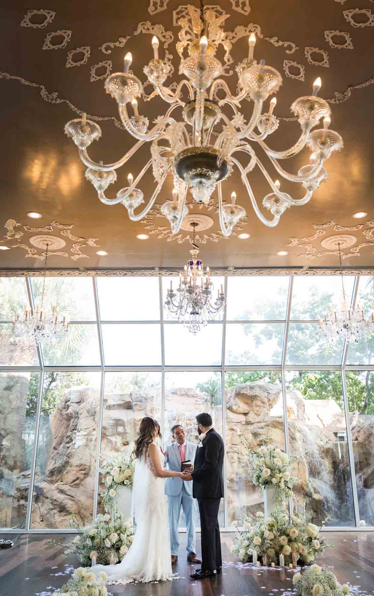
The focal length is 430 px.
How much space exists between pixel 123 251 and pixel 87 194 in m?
1.89

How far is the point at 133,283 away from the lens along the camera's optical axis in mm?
8688

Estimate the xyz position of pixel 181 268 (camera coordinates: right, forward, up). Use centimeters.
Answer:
(-9, 757, 52)

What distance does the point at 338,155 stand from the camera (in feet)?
13.4

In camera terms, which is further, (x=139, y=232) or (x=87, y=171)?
(x=139, y=232)

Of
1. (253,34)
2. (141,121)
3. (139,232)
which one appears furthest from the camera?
(139,232)

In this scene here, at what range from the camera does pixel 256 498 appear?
8.20m

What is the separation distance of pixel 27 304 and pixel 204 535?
5551mm

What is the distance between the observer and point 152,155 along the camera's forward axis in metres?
2.99

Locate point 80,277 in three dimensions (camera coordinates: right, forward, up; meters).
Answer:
(-2.10, 8.60, 0.40)

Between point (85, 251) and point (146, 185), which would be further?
point (85, 251)

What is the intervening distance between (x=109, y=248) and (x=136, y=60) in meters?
3.62

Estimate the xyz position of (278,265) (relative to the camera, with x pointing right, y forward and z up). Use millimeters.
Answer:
(1544, 7371, 560)

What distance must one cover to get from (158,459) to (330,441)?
502 cm

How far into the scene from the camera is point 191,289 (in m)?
5.65

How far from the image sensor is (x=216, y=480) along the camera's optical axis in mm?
5031

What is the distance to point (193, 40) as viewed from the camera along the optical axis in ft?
9.33

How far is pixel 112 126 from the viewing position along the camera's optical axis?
3.72m

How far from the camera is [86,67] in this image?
312 cm

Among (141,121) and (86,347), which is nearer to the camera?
(141,121)

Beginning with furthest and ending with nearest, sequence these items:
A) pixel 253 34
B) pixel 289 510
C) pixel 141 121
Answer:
pixel 289 510 > pixel 141 121 > pixel 253 34

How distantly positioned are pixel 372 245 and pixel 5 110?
520cm

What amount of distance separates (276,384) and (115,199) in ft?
22.7
